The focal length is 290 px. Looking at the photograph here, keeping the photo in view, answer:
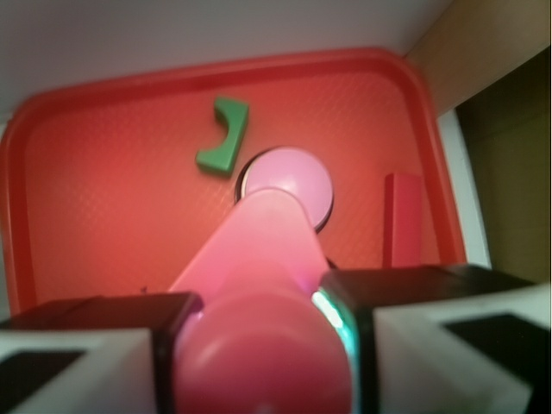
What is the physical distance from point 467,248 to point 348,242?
13.5 centimetres

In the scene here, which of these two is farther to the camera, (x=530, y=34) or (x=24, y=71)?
(x=24, y=71)

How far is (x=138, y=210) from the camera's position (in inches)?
9.83

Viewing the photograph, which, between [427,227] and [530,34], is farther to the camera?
[427,227]

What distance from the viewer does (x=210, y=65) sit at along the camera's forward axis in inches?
10.19

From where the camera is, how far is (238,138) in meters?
0.240

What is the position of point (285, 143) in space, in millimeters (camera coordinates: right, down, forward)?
(22, -64, 268)

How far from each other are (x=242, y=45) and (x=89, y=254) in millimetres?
228

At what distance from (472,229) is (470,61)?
0.167m

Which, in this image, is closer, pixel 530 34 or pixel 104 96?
pixel 530 34

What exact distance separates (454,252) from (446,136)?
124mm

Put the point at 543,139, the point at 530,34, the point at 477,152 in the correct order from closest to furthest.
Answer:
the point at 530,34, the point at 543,139, the point at 477,152

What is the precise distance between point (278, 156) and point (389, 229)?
123 mm

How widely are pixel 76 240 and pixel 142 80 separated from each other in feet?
0.505

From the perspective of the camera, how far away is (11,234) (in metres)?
0.227

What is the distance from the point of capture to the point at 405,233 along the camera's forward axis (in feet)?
0.849

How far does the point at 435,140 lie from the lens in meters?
0.266

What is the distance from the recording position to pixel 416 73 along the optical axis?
10.70 inches

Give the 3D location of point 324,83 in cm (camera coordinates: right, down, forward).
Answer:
(6.2, -12.7, 27.9)

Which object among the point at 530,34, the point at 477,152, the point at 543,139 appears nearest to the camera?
the point at 530,34

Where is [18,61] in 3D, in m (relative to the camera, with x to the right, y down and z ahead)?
(-0.200, -0.123, 0.208)

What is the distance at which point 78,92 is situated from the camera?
0.809 feet

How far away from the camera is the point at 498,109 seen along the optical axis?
0.252 metres
